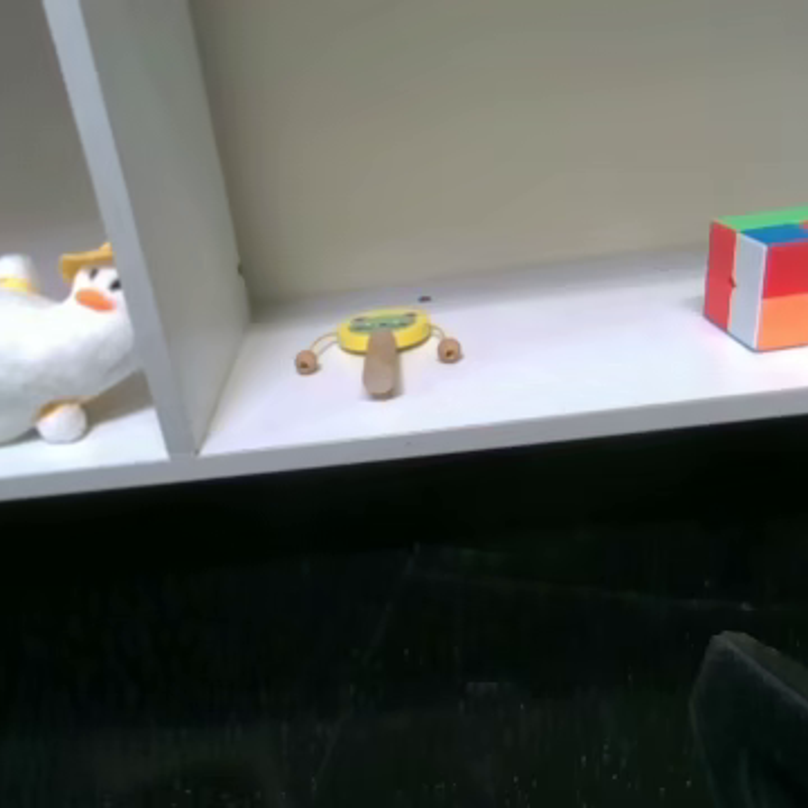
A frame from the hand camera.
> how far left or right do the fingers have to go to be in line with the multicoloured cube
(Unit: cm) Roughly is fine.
Right 18cm
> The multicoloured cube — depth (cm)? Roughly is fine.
31cm
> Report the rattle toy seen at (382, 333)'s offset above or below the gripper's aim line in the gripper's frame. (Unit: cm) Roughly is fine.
Down 7cm
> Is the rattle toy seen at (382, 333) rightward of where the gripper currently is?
Yes
